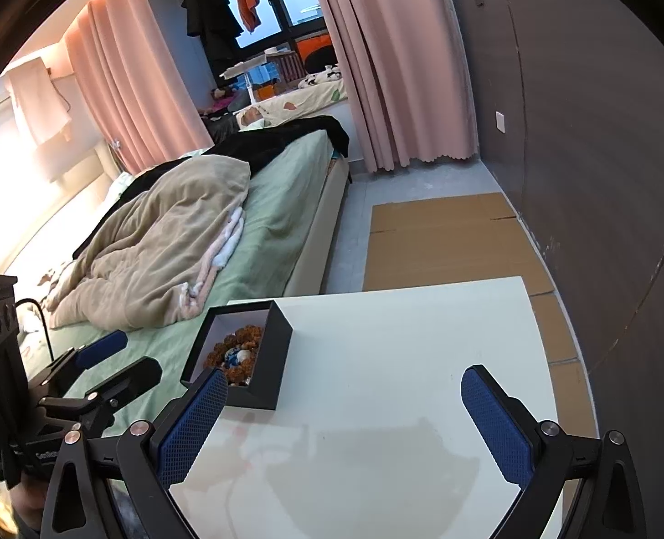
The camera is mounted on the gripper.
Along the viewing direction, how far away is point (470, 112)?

About 125.7 cm from the camera.

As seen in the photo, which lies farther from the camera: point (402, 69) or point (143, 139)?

Point (143, 139) sits farther back.

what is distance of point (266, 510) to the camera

Looks like 19.1 cm.

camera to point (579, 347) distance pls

Roughly 54.1 cm from the viewpoint.

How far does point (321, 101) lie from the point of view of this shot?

About 146.9 cm from the camera.

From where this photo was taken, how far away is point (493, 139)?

114.0 cm, roughly.

